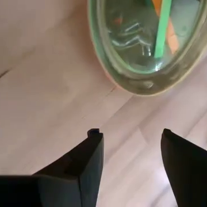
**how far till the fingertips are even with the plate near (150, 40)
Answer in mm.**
~71 mm

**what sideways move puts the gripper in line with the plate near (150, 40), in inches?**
Right: 0.7 in

